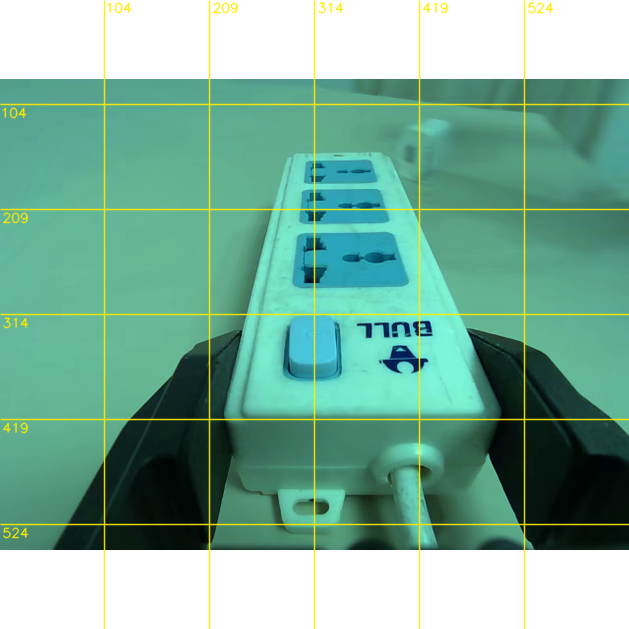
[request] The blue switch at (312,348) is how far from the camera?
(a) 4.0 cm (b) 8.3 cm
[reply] b
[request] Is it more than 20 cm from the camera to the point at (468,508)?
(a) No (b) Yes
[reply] a
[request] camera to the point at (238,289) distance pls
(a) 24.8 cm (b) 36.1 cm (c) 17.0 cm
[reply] c
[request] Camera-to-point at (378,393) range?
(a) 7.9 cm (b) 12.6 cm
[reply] a
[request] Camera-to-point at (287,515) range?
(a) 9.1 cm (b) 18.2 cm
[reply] a
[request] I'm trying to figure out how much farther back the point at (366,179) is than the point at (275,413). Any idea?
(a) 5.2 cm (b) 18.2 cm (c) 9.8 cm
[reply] c
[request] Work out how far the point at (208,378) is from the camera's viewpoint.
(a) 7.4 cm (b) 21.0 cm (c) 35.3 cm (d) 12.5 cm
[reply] a
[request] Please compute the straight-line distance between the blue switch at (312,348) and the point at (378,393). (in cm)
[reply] 1.7 cm
